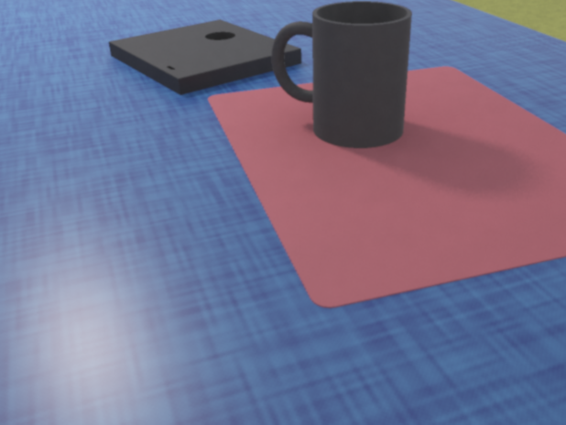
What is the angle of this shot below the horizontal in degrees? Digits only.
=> 31
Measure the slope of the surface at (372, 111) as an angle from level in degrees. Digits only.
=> 90
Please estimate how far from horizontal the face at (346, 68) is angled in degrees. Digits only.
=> 90
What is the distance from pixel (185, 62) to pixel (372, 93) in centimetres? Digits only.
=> 22.5
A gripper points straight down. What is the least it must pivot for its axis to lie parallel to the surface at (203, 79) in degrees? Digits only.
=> 0
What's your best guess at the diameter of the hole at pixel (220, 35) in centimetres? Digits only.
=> 3.2
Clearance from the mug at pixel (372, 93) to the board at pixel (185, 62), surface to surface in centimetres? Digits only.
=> 9.8
